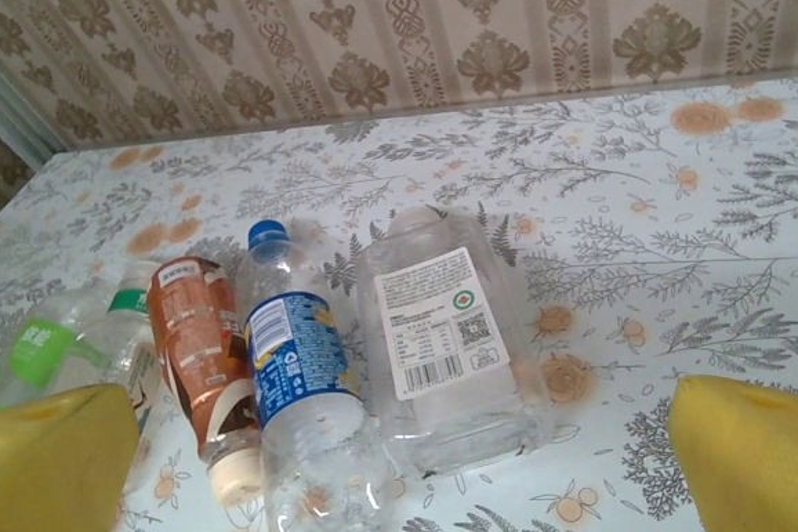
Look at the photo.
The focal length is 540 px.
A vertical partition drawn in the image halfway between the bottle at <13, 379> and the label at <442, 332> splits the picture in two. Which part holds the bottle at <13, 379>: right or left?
Left.
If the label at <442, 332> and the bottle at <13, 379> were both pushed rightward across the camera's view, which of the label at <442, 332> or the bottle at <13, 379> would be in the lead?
The label.
